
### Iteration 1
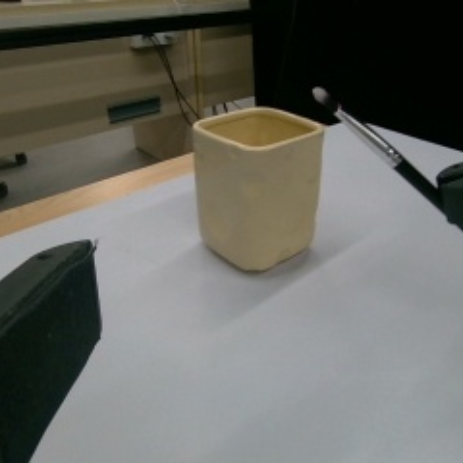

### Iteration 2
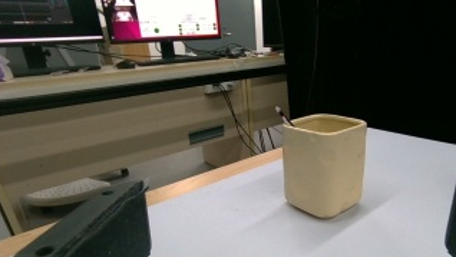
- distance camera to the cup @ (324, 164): 13.5 inches
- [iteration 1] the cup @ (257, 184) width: 3.8 inches
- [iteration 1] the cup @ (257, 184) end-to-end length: 5.5 inches
